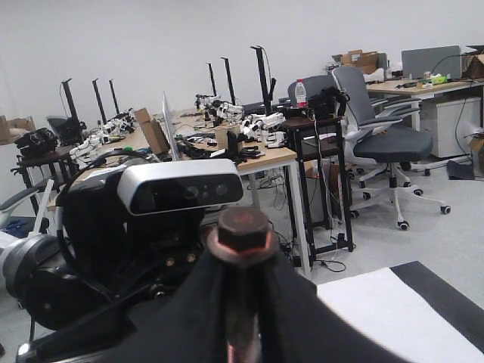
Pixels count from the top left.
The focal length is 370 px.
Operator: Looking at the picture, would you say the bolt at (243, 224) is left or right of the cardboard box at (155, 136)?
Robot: right
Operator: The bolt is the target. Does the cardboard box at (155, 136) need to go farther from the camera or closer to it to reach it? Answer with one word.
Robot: closer
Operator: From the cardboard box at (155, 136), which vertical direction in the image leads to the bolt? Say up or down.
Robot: down
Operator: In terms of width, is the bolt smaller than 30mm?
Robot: yes
